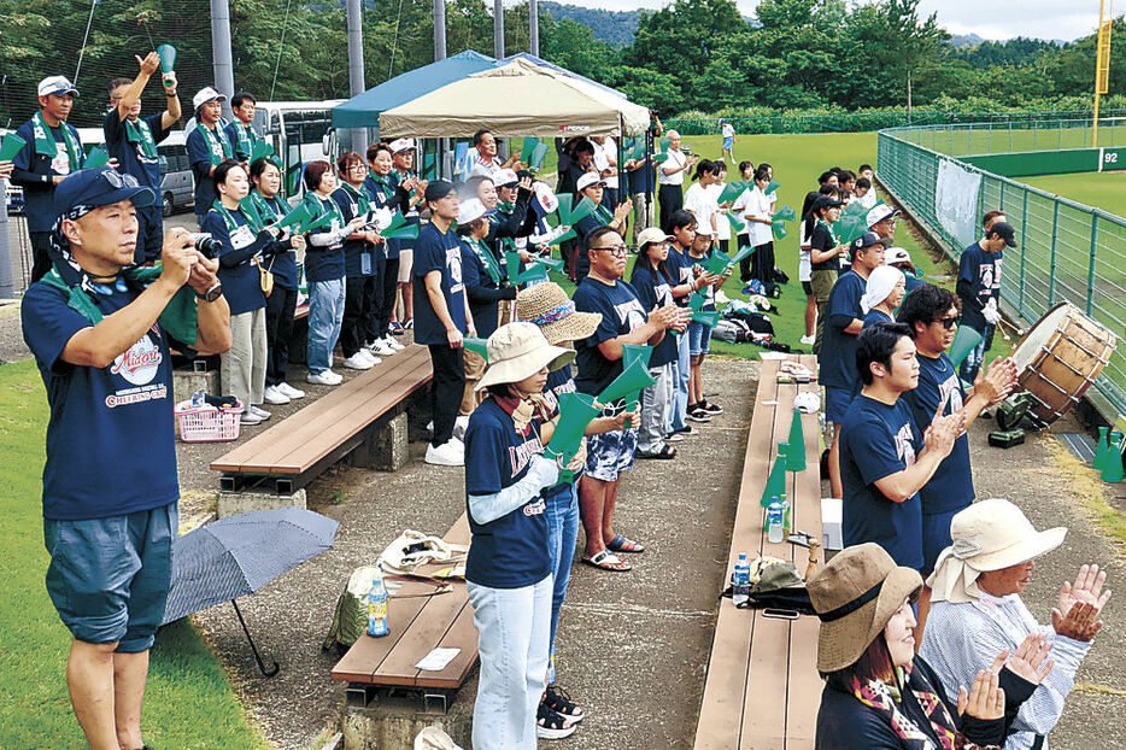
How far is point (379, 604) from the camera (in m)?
5.418
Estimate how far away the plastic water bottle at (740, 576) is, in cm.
581.6
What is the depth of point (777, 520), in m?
6.734
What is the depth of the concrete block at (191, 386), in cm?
934.4
